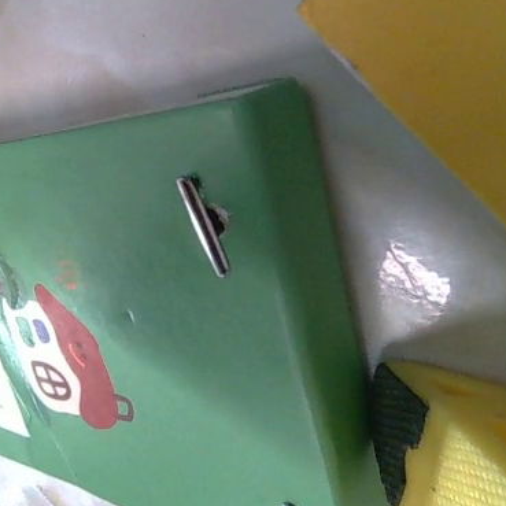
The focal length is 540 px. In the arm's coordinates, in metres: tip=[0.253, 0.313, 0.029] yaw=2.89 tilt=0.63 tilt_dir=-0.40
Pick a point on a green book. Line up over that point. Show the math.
Green book: at (135, 274)
Where the gripper would land: (181, 387)
Gap right in the image ≈ -0.009 m
Gap up in the image ≈ 0.019 m
Image right, in the arm's axes = (cos(yaw), sin(yaw)) = (cos(2.89), sin(2.89)) = (-0.969, 0.249)
Image up, in the arm's axes = (-sin(yaw), cos(yaw)) = (-0.249, -0.969)
Move = gap right × image right + gap up × image up = -0.009 × (-0.969, 0.249) + 0.019 × (-0.249, -0.969) = (0.004, -0.021) m
New position = tip + move = (0.253, 0.313) + (0.004, -0.021) = (0.257, 0.292) m
Length of the move = √(0.004² + (-0.021)²) = 0.021 m
Lined up before moving (within 0.02 m)? 0.021 ≥ 0.02, so no
